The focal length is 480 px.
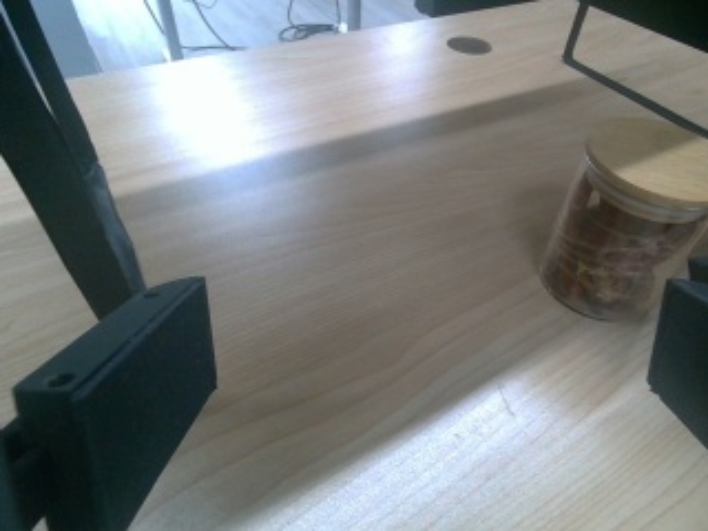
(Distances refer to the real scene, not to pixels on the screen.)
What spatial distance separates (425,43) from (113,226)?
39.3 centimetres

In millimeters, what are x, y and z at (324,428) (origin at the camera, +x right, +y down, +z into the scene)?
(-12, 65, 194)

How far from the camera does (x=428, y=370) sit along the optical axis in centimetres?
21.4

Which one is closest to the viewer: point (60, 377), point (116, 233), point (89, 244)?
point (60, 377)

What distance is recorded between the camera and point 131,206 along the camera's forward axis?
292 mm

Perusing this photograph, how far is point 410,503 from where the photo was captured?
0.17 metres

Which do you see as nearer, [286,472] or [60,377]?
[60,377]

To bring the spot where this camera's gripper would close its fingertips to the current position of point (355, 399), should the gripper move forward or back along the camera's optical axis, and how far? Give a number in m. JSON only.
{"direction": "forward", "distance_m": 0.091}

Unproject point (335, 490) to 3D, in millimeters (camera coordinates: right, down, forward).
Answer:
(-7, 82, 177)

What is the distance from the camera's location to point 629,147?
0.20m

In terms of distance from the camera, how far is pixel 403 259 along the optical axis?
0.868 feet

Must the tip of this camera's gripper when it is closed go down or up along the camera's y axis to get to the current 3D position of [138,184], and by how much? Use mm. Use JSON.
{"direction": "up", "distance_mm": 58}

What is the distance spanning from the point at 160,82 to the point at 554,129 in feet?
1.07

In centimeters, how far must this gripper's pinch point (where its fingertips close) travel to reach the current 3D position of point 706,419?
5.8

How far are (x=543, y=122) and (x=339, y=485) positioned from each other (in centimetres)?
33.2

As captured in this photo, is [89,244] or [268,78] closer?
[89,244]

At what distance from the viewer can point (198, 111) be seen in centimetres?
37.8

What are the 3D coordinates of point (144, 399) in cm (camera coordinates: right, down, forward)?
(-3.1, 2.0, 7.3)

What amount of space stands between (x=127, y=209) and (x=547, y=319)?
24.3cm

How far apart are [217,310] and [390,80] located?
295 millimetres

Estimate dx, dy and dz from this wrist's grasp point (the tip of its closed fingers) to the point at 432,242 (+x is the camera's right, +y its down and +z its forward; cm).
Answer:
(2.8, -2.1, 16.4)

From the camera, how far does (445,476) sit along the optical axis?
0.590 feet

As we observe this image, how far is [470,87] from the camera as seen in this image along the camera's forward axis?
435 millimetres

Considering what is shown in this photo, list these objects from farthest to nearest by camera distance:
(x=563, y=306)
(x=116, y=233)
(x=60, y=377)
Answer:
(x=116, y=233), (x=563, y=306), (x=60, y=377)

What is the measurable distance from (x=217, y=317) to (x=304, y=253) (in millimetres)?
59

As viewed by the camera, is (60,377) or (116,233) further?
(116,233)

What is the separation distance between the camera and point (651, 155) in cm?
19.9
